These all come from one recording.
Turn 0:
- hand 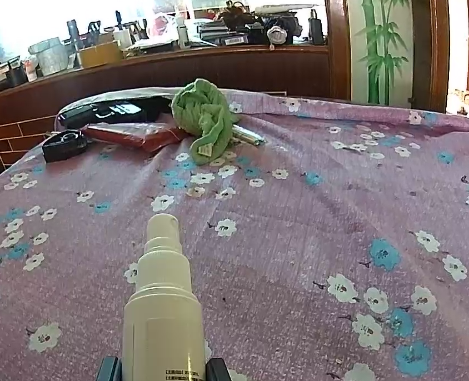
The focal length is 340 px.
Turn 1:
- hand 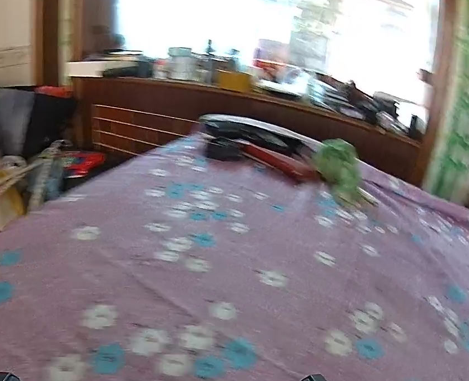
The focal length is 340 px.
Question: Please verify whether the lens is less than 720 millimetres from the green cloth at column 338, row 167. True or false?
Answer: true

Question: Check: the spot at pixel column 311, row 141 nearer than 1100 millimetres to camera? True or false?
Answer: true

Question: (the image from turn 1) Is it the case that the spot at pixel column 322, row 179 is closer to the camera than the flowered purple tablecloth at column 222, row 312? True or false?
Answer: false

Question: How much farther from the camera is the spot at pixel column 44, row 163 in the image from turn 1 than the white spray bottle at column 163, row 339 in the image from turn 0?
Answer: 919 millimetres

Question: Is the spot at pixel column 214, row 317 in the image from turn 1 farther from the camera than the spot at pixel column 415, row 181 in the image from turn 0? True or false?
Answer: false

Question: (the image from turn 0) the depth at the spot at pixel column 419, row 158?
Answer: approx. 392 millimetres

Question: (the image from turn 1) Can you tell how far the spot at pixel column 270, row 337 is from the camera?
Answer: approx. 230 millimetres

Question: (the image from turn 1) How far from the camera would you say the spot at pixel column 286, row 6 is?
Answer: approx. 1010 millimetres

